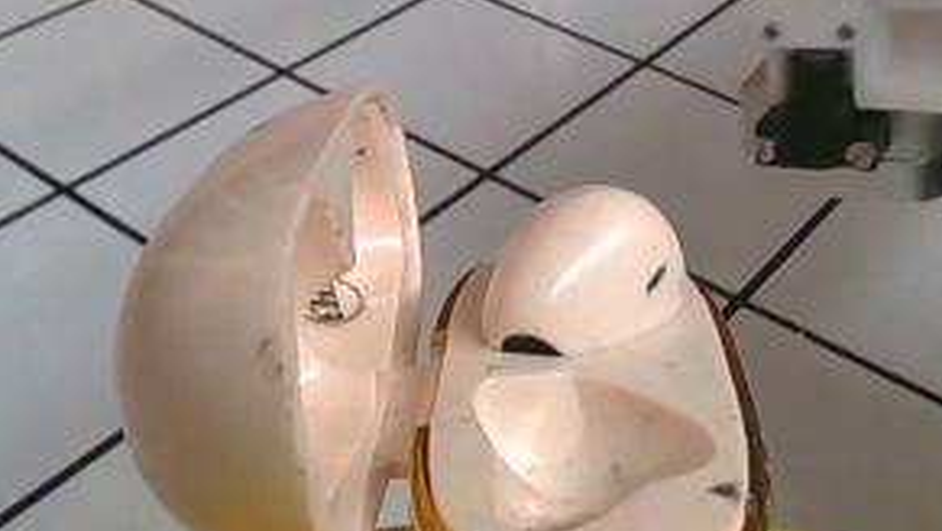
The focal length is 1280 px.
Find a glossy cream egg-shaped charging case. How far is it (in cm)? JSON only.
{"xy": [590, 484], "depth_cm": 8.1}
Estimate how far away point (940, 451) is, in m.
0.35
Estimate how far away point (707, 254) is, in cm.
41.8
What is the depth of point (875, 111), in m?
0.24
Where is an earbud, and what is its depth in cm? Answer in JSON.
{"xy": [590, 273], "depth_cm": 9.0}
